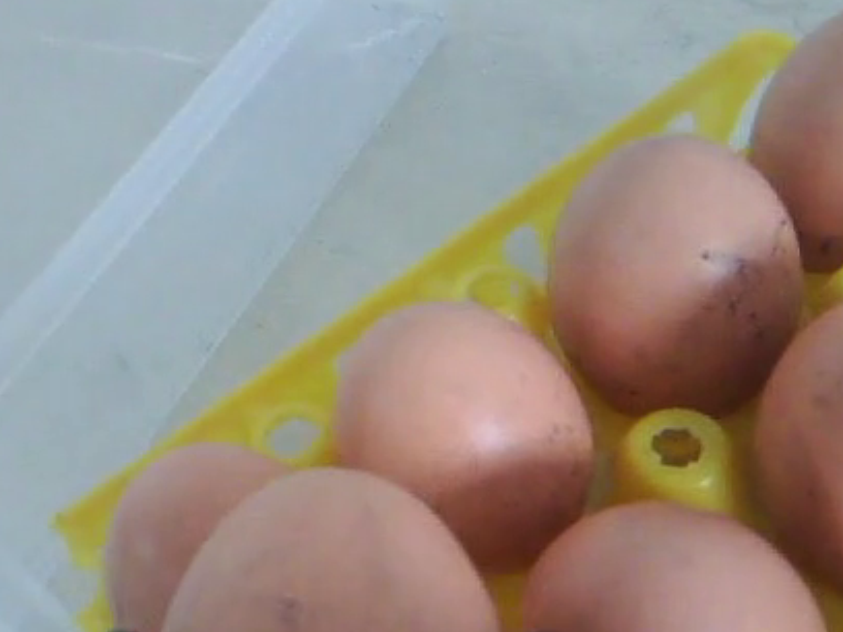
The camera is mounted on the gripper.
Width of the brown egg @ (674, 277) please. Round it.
4 centimetres
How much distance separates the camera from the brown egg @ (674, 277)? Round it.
16 centimetres
